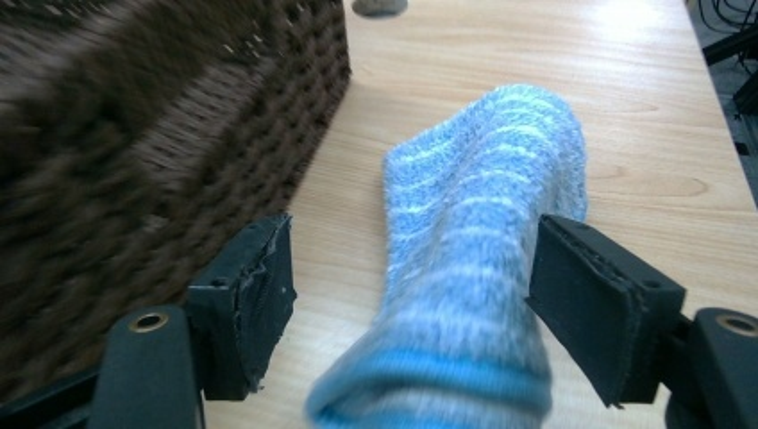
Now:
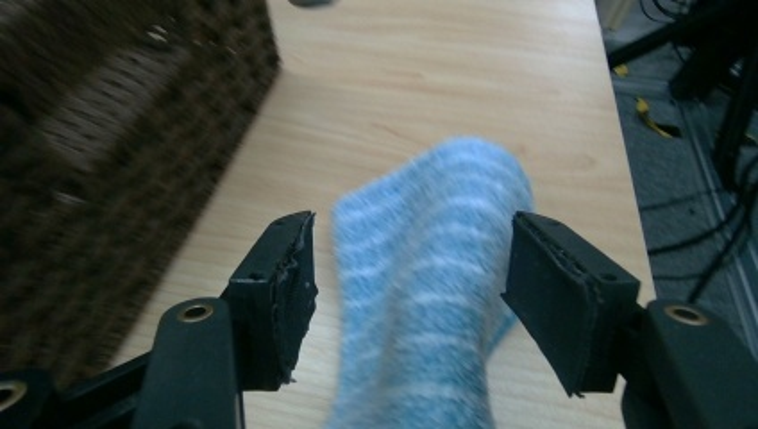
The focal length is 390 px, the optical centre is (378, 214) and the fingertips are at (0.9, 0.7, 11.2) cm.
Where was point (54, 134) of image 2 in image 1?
[147, 152]
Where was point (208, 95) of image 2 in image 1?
[286, 108]
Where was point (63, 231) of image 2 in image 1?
[148, 256]
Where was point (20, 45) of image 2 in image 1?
[124, 53]
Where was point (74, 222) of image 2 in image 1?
[158, 245]
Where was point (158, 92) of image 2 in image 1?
[244, 104]
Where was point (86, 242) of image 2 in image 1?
[169, 266]
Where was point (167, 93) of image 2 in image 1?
[251, 106]
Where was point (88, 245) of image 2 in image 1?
[170, 269]
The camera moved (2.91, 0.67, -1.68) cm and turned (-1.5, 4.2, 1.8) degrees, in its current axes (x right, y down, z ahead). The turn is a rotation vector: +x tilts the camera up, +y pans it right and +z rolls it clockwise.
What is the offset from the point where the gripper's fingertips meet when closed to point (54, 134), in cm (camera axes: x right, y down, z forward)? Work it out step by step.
Match in image 1: (147, 152)
Lens distortion: small
With the camera's turn undone = (147, 152) rotated by (1.5, -4.2, -1.8) degrees = (103, 146)
Disparity in x = 103 − 54 = 49 px
Pixels from centre = 103 − 378 = -275 px
Depth = (focal length × move right − pixels from centre × move ahead) / disparity = (390 × 2.91 − (-275) × (-1.68)) / 49 = (1134.9 − 462) / 49 = 672.9 / 49 = 13.7 cm
Right of the camera = (x − centre x) × depth / focal length = (54 − 378) × 13.7 / 390 = -11.4 cm
Down from the camera = (y − centre y) × depth / focal length = (134 − 214) × 13.7 / 390 = -2.8 cm
Offset = (right, down, depth) − fingertips = (-11.4, -2.8, 13.7) − (0.9, 0.7, 11.2) = (-12.3, -3.5, 2.5) cm
Would the fingertips close on that exact spot? no
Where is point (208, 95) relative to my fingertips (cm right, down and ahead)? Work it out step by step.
Match in image 1: (286, 108)
Lens distortion: small
With the camera's turn undone = (286, 108) rotated by (1.5, -4.2, -1.8) degrees = (251, 98)
Disparity in x = 251 − 208 = 43 px
Pixels from centre = 251 − 378 = -127 px
Depth = (focal length × move right − pixels from centre × move ahead) / disparity = (390 × 2.91 − (-127) × (-1.68)) / 43 = (1134.9 − 213.36) / 43 = 921.54 / 43 = 21.4 cm
Right of the camera = (x − centre x) × depth / focal length = (208 − 378) × 21.4 / 390 = -9.3 cm
Down from the camera = (y − centre y) × depth / focal length = (95 − 214) × 21.4 / 390 = -6.5 cm
Offset = (right, down, depth) − fingertips = (-9.3, -6.5, 21.4) − (0.9, 0.7, 11.2) = (-10.2, -7.2, 10.2) cm
Would the fingertips close on that exact spot? no
